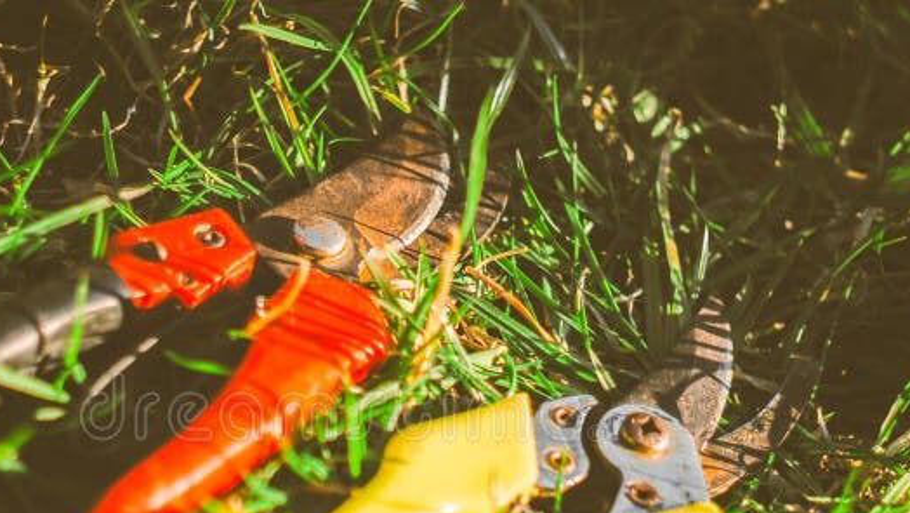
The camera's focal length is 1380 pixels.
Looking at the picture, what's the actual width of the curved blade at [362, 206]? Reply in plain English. Maybe 29 millimetres.
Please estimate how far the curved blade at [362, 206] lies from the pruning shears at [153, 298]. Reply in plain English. I get 80 millimetres.
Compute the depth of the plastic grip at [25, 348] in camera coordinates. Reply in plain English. The plastic grip at [25, 348] sits about 338 millimetres away.
